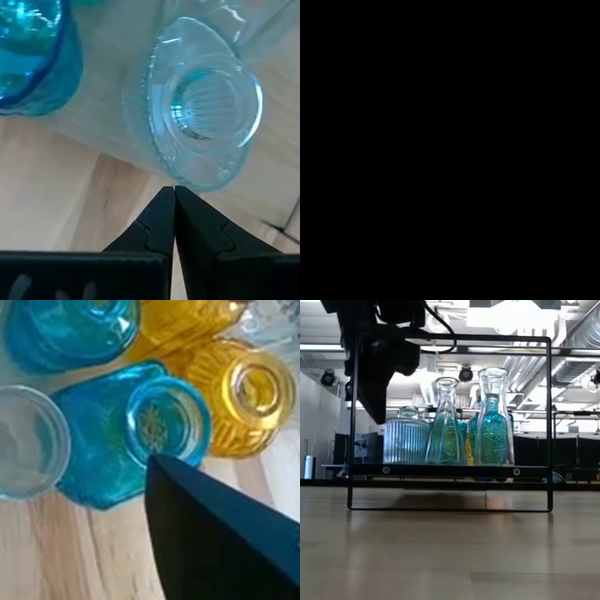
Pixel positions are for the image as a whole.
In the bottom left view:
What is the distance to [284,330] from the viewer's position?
0.41 m

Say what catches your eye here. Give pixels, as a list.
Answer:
- clear vase (15, 439)

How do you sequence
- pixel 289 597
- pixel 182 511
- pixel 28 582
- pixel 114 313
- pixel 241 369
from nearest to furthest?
pixel 289 597 → pixel 182 511 → pixel 114 313 → pixel 241 369 → pixel 28 582

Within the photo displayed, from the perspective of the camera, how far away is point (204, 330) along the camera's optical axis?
14.23 inches

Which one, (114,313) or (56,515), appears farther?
(56,515)

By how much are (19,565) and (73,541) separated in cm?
4.4

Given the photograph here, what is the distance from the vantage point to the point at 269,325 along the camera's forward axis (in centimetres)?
40.9

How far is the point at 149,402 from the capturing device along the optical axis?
294 millimetres

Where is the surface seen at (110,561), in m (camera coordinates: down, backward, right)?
(0.083, -0.466, -0.031)

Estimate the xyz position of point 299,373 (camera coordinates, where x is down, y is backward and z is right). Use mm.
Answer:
(-49, -405, 89)

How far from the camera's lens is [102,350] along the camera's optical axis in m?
0.33

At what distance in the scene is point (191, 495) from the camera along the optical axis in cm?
9.2

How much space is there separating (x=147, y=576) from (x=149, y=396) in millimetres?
223

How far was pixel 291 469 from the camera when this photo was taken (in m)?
0.55

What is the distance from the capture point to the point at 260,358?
0.36 meters

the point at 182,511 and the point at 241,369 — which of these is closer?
the point at 182,511

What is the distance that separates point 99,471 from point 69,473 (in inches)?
0.96

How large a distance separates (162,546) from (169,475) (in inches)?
0.46
